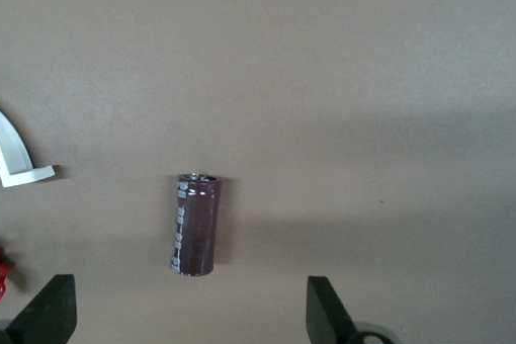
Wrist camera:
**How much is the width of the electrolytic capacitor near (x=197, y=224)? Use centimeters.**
2.5 cm

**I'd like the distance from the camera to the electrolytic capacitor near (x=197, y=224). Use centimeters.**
24.6 cm

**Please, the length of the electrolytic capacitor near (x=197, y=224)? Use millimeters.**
65 mm

